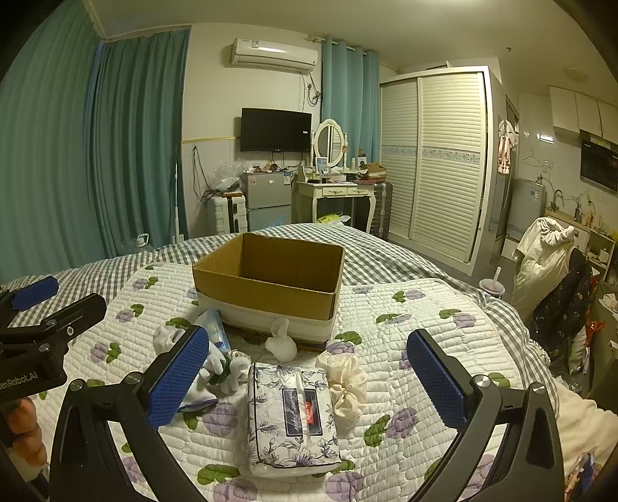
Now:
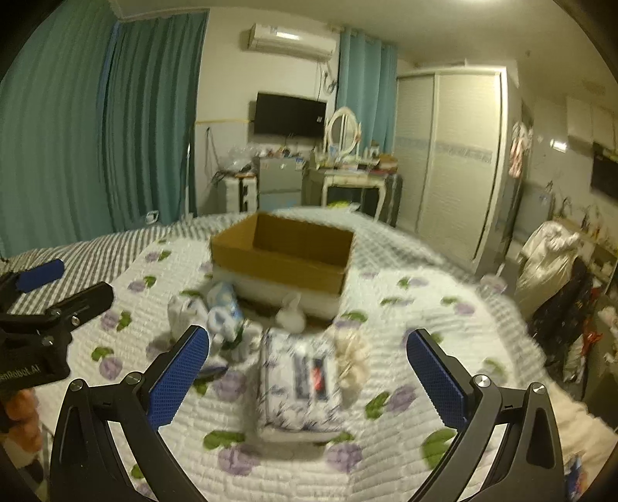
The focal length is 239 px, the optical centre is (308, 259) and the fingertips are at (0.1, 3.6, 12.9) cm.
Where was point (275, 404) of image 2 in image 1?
[266, 441]
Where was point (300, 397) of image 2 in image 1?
[292, 433]
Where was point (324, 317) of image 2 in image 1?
[316, 341]
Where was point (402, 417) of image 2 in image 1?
[404, 443]
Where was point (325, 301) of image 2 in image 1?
[316, 325]
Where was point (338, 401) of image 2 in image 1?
[333, 434]
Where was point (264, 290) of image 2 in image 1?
[251, 317]
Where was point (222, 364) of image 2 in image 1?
[212, 397]
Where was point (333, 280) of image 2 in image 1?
[323, 302]
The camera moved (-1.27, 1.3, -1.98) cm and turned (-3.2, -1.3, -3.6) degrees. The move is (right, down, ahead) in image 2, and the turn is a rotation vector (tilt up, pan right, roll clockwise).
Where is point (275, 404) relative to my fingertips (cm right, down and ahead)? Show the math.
Match in image 1: (266, 441)
Lens distortion: too large to triangulate
Depth by eye ≈ 18.8 cm
Right of the camera ≈ -3.0 cm
Down from the camera ≈ 13.3 cm
From the fingertips = (right, down, depth) − fingertips = (-3.0, 13.3, 18.8) − (0.1, 3.6, 12.9) = (-3.1, 9.7, 5.9) cm
Would closing now pinch that exact spot? no
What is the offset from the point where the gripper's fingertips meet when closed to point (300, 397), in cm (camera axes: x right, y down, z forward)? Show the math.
Match in image 1: (292, 433)
Lens distortion: too large to triangulate
Depth by eye ≈ 19.8 cm
Right of the camera ≈ -0.7 cm
Down from the camera ≈ 13.0 cm
From the fingertips = (right, down, depth) − fingertips = (-0.7, 13.0, 19.8) − (0.1, 3.6, 12.9) = (-0.8, 9.4, 6.9) cm
Would closing now pinch that exact spot? no
